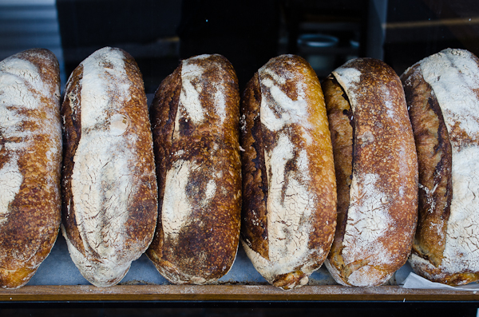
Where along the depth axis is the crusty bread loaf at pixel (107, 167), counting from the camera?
The depth is 46.9 cm.
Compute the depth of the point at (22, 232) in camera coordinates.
I'd estimate 46.8 cm.
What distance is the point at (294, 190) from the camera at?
It's 47.5 cm away.
